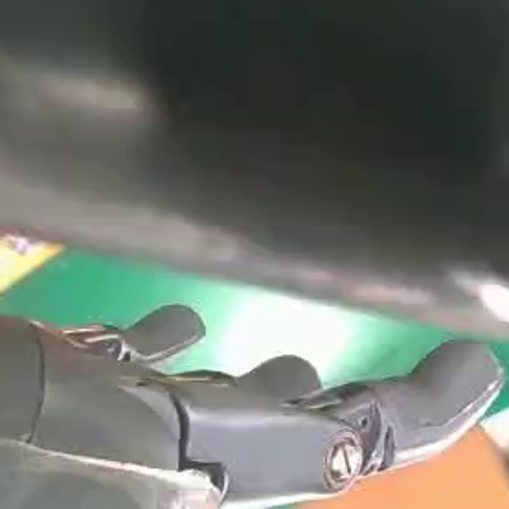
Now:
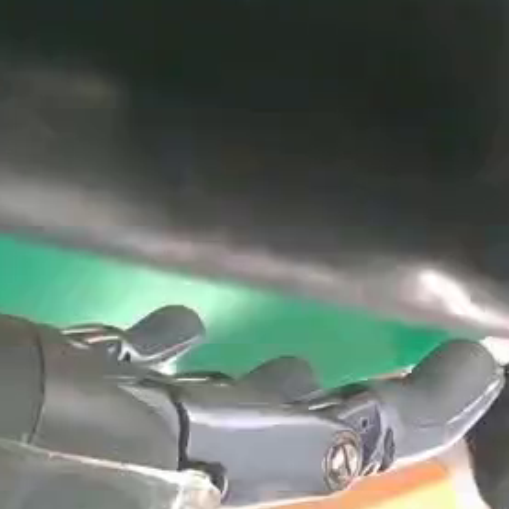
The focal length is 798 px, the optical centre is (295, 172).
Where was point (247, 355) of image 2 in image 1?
hidden
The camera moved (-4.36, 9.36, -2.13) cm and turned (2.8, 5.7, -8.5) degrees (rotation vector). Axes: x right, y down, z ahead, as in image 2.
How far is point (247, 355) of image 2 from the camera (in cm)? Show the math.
Same point in image 1: hidden, so can't triangulate
Estimated depth ≈ 64.8 cm
